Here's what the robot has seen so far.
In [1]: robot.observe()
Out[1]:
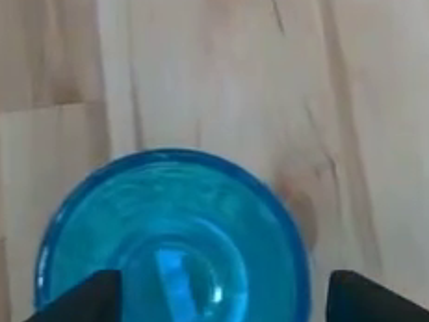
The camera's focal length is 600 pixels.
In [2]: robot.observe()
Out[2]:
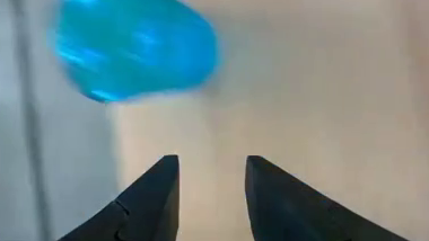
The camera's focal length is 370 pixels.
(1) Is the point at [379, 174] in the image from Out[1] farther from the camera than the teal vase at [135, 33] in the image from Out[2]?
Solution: Yes
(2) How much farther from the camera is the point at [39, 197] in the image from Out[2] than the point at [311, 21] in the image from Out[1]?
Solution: 60.0 inches
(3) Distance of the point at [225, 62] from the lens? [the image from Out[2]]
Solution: 9.2 inches
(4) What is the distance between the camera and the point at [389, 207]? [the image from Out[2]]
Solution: 7.9 inches
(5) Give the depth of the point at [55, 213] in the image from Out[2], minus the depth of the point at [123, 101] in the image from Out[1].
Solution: 58.6 inches
